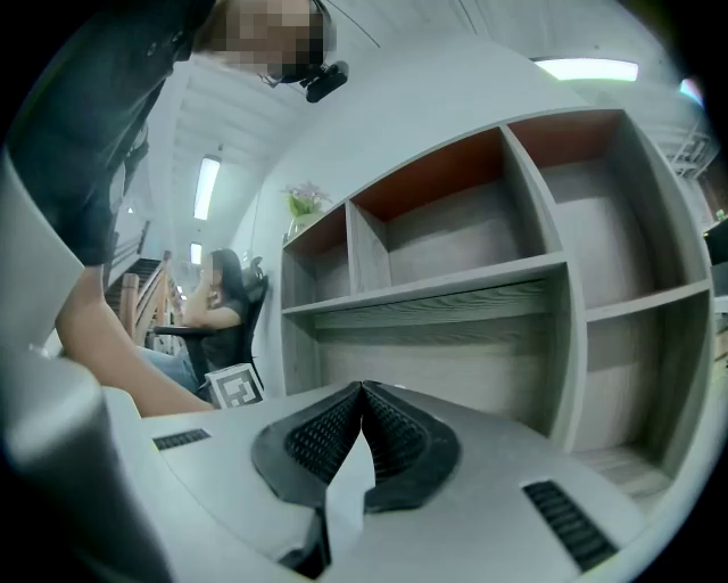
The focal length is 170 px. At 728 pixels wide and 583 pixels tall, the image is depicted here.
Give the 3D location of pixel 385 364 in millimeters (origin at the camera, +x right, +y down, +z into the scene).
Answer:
(52, 174, 401)

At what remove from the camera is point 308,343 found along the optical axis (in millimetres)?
552

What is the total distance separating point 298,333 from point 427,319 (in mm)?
399

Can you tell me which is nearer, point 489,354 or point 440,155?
point 440,155

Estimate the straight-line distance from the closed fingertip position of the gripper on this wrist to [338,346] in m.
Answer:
0.422

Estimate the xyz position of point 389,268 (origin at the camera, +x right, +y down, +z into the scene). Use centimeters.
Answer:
(6.3, -6.3, 41.5)

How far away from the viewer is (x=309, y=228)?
431mm

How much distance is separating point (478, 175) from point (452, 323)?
0.977 ft

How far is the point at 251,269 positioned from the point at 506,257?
1146 mm

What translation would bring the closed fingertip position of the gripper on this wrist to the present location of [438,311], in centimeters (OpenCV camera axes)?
(15.3, -1.9, 21.2)

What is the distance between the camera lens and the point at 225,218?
234.6 centimetres

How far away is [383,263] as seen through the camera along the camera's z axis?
0.399 m

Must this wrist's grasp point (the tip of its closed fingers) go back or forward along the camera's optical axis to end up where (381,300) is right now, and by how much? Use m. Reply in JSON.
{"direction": "forward", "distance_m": 0.206}

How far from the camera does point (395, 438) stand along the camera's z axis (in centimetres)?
7.1

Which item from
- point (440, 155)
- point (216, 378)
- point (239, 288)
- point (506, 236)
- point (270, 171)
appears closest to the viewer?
point (216, 378)

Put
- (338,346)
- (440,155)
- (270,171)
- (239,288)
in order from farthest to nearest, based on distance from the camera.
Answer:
(270,171) > (239,288) > (338,346) > (440,155)

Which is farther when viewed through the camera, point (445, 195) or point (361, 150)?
point (361, 150)

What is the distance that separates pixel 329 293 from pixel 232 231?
3.090 meters

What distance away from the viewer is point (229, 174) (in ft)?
5.354

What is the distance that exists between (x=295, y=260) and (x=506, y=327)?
0.603 meters

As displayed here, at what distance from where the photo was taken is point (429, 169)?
25.7 centimetres

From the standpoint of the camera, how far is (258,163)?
5.327 feet

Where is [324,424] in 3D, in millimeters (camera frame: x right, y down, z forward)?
(-18, 61, 68)

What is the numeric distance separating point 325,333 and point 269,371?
0.616m

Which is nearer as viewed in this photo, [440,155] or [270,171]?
[440,155]

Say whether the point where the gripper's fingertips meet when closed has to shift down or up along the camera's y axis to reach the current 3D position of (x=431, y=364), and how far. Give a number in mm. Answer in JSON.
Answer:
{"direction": "down", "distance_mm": 95}

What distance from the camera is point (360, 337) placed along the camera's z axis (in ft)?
1.496
